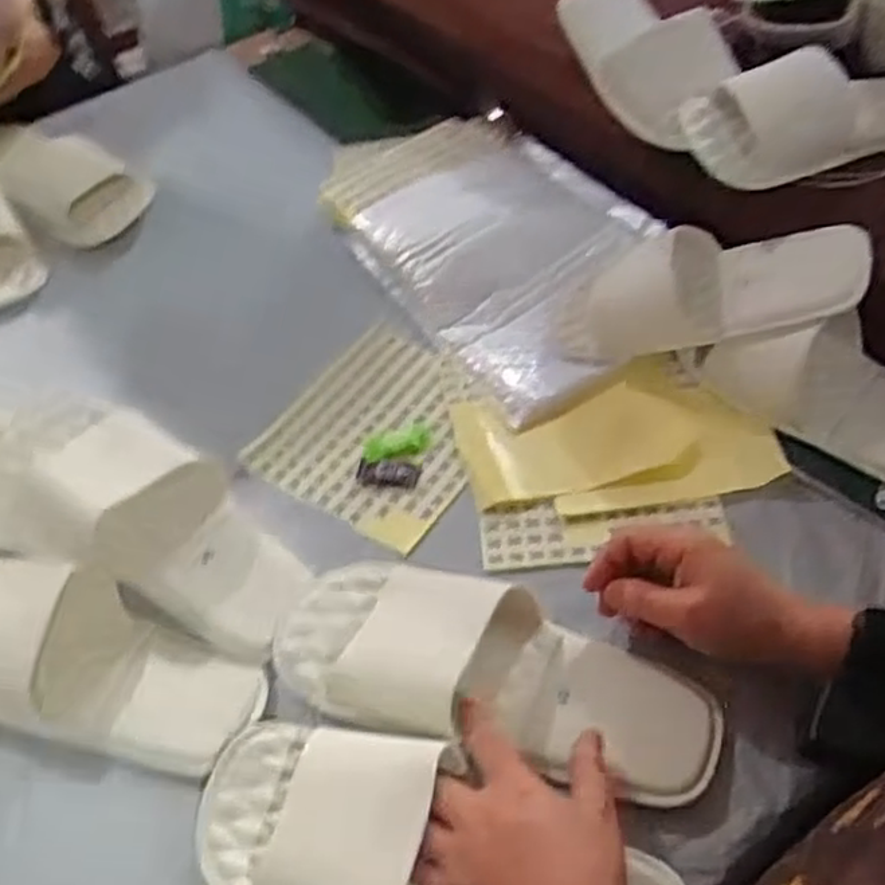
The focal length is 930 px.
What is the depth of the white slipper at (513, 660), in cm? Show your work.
Opposite edges: (279, 626), (721, 747)
Real size across the line of sight: about 27.7 cm
Size in the image = sqrt((721 - 279)^2 + (747 - 626)^2) = 458 px
Distance from the camera = focal length * real size / size in the image = 930 * 27.7 / 458 = 56.2 cm
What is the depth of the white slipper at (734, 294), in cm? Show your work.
Opposite edges: (565, 316), (873, 253)
Real size across the line of sight: about 23.7 cm
Size in the image = sqrt((873 - 565)^2 + (316 - 253)^2) = 314 px
Distance from the camera = focal length * real size / size in the image = 930 * 23.7 / 314 = 70.2 cm
